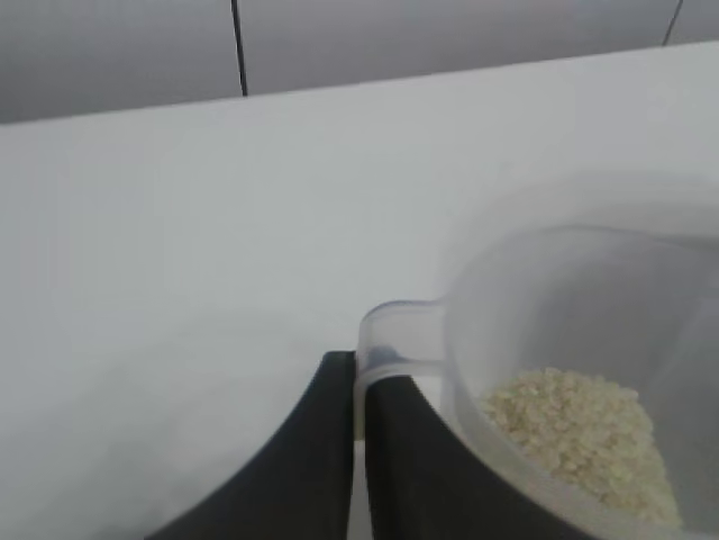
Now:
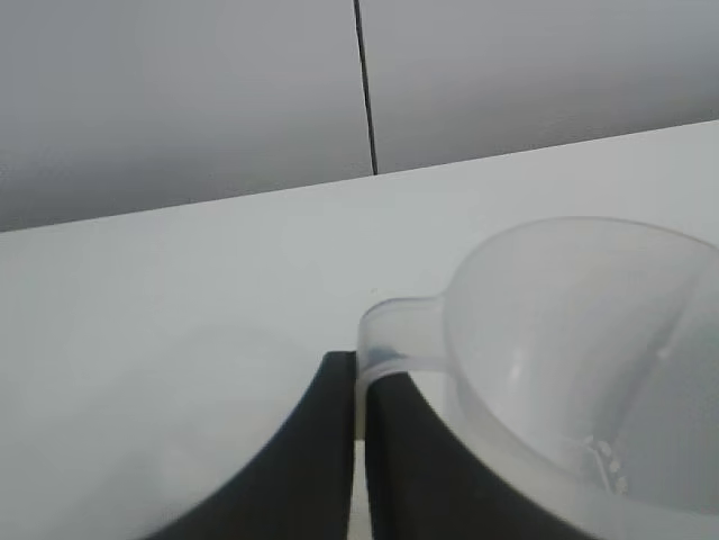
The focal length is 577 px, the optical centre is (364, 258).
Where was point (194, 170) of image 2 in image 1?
[13, 99]
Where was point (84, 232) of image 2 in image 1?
out of view
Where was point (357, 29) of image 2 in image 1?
out of view
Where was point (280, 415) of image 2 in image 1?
[138, 376]
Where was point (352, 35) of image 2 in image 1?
out of view
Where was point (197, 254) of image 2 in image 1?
[15, 189]
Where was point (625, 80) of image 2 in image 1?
[505, 28]
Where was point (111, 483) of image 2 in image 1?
out of view
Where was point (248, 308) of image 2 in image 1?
[90, 250]
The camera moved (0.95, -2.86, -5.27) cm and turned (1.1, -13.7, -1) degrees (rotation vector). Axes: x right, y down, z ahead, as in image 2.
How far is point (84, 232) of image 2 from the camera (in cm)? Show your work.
In image 1: out of view, so can't triangulate
Depth ≈ 40.6 cm
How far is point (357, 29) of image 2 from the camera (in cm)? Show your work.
In image 1: out of view, so can't triangulate
Depth ≈ 45.0 cm
